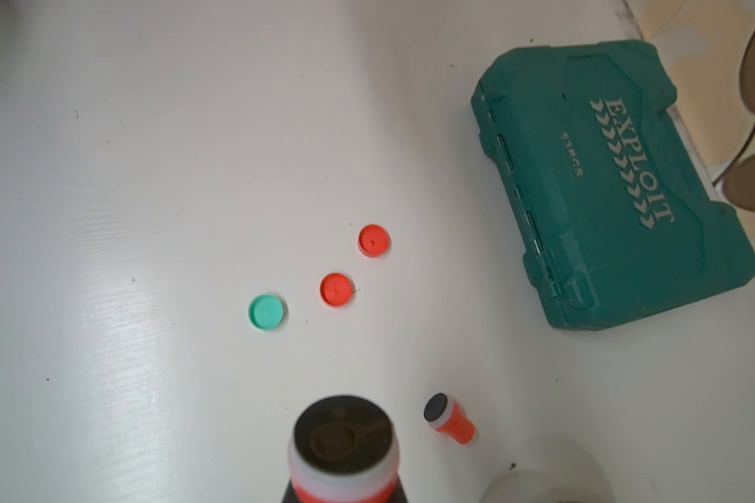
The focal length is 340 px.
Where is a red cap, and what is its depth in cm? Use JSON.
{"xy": [374, 239], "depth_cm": 29.5}
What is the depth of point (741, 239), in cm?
30.4
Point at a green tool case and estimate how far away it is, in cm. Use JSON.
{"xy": [635, 247], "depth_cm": 28.2}
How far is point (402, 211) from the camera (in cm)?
30.7
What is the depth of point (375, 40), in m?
0.345
